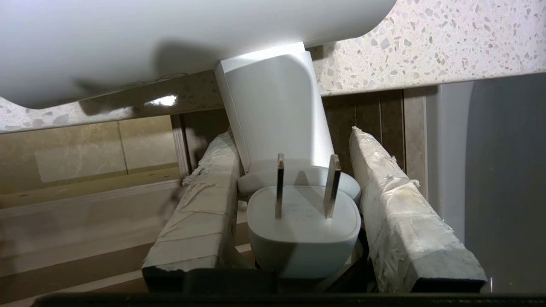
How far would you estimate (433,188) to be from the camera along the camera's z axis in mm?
485

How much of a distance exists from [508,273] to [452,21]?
61.5 cm

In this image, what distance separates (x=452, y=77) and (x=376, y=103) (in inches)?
14.87

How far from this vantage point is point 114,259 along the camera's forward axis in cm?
63.4

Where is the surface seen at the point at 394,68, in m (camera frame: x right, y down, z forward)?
(0.072, -0.052, 0.164)

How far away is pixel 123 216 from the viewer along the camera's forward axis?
641 mm

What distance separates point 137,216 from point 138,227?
2.5 cm

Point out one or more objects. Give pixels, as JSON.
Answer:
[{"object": "white hair dryer", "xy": [277, 102]}]

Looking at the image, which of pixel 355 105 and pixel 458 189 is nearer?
pixel 458 189

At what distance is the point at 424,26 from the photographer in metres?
0.167

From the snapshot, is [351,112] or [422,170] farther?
[351,112]

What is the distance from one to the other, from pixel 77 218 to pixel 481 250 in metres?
0.845

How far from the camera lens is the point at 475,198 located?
50.1cm

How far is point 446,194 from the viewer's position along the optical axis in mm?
481

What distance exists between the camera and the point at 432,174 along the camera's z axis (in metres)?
0.479

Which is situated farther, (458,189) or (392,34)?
(458,189)

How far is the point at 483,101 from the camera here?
1.533ft

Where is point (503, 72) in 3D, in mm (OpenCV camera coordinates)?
(153, -54, 181)
